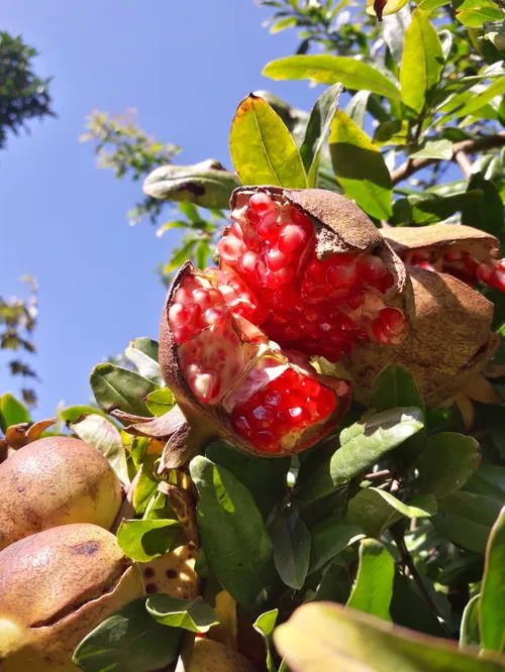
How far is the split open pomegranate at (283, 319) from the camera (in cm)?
19.9
